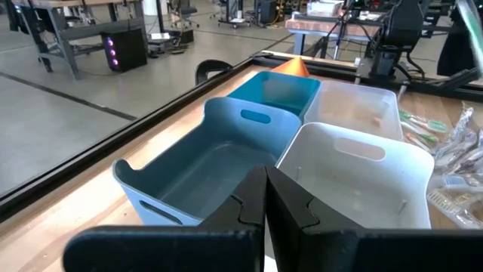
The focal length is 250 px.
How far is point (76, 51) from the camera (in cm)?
310.4
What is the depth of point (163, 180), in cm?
30.0
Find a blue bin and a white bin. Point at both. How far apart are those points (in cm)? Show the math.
Blue bin: pixel (178, 189), depth ~ 31.0 cm
White bin: pixel (364, 171), depth ~ 29.8 cm
Offset across the image ~ 23.2 cm
Depth offset = 31.0 - 29.8 = 1.2 cm
Distance = sqrt(offset across the image**2 + depth offset**2) = sqrt(23.2**2 + 1.2**2) = 23.2 cm
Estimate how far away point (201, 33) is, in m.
5.246
